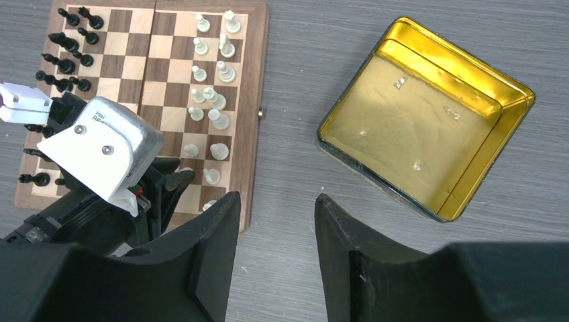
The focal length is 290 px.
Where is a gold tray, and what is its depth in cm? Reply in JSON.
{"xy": [419, 124], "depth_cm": 35.4}
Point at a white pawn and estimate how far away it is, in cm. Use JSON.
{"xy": [216, 98], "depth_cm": 32.6}
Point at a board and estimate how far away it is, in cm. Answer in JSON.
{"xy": [139, 74], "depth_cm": 36.1}
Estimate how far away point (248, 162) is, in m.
0.341
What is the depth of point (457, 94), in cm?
35.5
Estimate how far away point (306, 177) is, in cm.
35.9
